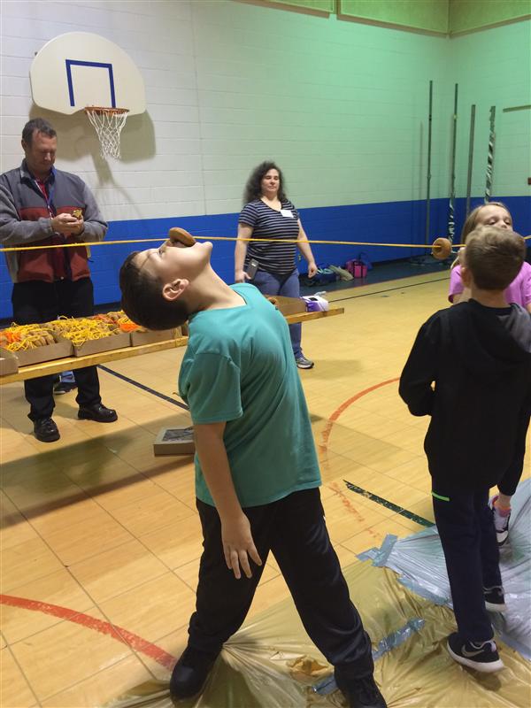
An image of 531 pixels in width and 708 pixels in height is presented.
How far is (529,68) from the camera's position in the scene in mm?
9500

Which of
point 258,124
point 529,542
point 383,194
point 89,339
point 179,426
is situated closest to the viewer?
point 529,542

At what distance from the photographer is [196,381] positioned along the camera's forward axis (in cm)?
122

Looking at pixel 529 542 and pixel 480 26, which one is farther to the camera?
pixel 480 26

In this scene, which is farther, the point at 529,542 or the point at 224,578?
the point at 529,542

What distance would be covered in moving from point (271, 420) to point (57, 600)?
1332 millimetres

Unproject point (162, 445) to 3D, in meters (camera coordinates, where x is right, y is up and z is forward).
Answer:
(-0.59, -0.53, 3.26)

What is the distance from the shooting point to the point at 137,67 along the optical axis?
22.1 ft

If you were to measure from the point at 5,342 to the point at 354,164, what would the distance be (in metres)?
7.71

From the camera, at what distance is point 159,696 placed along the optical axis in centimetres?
164

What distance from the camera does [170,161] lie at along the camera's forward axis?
725 centimetres

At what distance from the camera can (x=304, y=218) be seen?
878 centimetres

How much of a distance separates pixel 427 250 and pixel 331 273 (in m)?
3.32

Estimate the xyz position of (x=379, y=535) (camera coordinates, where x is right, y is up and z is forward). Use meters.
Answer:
(0.48, -0.77, 2.38)

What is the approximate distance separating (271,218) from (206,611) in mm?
3098

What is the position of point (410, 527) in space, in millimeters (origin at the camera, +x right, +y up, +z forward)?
(621, -746, 2430)

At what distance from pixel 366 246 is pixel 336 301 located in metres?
2.62

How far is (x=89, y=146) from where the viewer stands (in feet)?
21.6

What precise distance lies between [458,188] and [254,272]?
316 inches

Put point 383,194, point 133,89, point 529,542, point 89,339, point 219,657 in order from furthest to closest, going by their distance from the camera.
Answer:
point 383,194
point 133,89
point 89,339
point 529,542
point 219,657

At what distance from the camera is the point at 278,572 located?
7.25 ft

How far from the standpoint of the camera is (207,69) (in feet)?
24.2

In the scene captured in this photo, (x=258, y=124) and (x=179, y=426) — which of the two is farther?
(x=258, y=124)
